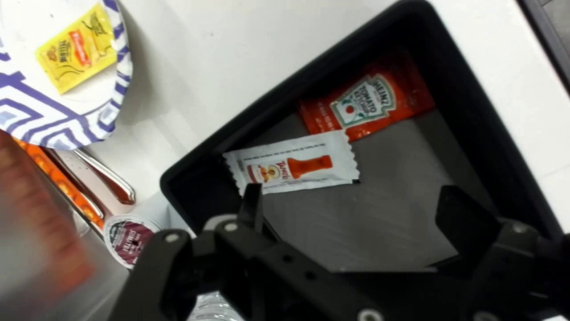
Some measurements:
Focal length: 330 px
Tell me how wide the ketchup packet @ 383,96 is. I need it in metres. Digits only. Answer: 0.035
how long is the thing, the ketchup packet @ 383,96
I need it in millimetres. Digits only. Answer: 69
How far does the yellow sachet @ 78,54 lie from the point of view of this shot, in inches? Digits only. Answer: 8.8
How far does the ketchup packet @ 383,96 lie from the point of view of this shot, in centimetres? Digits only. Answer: 18.4
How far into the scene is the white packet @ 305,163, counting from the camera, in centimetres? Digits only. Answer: 21.1
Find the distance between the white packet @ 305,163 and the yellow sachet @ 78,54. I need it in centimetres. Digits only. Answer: 17.2
